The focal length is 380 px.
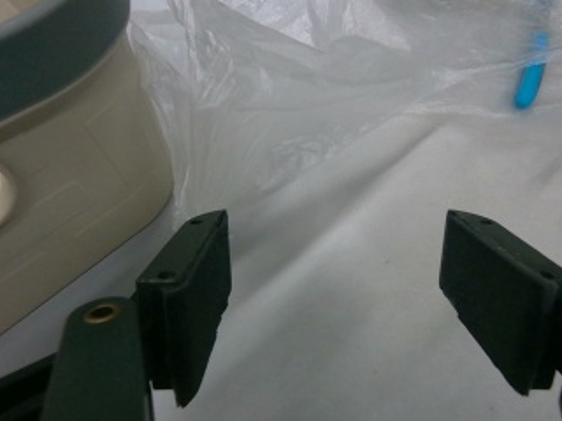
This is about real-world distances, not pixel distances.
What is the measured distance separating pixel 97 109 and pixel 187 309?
0.064 meters

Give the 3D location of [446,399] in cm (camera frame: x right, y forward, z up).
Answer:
(5.3, 11.7, -6.0)

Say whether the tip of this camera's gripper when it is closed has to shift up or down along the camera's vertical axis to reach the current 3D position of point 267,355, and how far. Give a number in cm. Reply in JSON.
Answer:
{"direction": "down", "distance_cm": 4.1}

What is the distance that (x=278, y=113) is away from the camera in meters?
0.182

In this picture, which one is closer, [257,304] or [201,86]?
[257,304]

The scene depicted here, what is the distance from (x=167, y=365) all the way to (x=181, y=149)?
0.397 feet

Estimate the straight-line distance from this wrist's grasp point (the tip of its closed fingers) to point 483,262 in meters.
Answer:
0.042

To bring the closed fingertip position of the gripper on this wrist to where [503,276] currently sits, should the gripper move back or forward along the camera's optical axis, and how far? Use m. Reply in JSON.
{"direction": "back", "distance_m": 0.038}

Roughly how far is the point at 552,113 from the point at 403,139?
2.91 inches

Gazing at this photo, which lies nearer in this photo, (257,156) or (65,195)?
(65,195)

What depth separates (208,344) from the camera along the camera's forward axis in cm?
8.0

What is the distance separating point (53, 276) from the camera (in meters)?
0.134

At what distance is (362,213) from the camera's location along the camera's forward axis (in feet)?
0.501

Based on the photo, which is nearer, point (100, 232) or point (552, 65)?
point (100, 232)

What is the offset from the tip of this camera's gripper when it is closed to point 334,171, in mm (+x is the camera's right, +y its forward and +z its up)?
(6, 51, 25)

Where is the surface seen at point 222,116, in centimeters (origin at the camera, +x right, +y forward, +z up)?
(-2.8, 18.3, 4.5)

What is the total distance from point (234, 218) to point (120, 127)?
58 millimetres

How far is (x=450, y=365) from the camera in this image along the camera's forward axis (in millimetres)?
122

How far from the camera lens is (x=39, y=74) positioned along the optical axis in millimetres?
82

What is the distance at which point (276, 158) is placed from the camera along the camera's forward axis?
16.9cm

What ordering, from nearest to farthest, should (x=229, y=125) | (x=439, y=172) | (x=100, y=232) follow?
(x=100, y=232)
(x=439, y=172)
(x=229, y=125)

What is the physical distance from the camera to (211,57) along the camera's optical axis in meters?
0.205

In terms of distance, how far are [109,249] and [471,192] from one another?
0.145 meters

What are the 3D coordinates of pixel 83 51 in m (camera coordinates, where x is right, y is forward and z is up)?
(-0.043, 0.086, 0.035)

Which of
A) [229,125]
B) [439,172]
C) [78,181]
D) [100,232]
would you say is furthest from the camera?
[229,125]

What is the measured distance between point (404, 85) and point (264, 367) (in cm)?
14.5

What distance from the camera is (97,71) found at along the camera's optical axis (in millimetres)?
97
